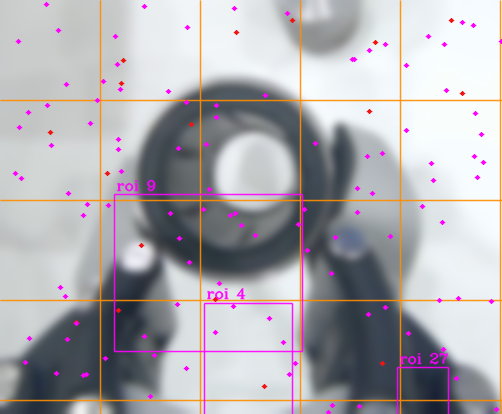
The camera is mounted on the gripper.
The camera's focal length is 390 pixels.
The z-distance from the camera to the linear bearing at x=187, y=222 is 4.2 inches.
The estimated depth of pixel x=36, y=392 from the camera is 3.0 inches.
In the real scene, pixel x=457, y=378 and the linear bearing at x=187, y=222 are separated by 2.8 inches, point to point.
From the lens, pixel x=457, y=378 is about 2.9 inches away.
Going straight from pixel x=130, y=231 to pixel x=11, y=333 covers 8.5 inches.
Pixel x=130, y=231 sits 4.0 inches from the camera.
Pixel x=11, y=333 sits 10.2 inches from the camera.
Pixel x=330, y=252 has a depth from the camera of 3.3 inches.
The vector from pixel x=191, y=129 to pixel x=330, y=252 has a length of 2.0 inches.
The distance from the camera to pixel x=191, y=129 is 4.1 inches.
